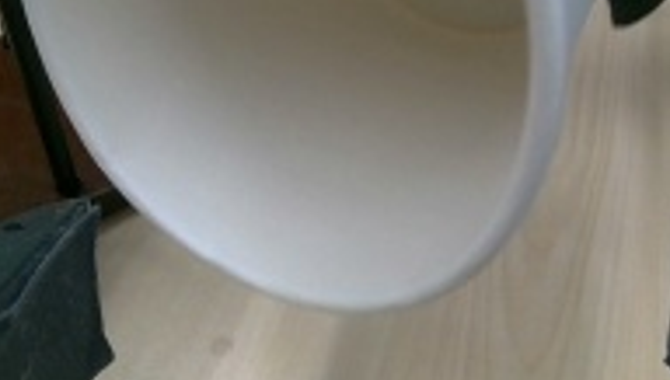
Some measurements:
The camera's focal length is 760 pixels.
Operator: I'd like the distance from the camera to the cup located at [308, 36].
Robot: 15.7cm
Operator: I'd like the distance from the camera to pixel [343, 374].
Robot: 20.2cm
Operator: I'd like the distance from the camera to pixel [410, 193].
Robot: 13.1cm
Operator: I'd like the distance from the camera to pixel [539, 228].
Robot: 24.6cm
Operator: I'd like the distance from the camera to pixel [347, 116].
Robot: 15.0cm
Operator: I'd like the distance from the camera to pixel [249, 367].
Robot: 20.2cm
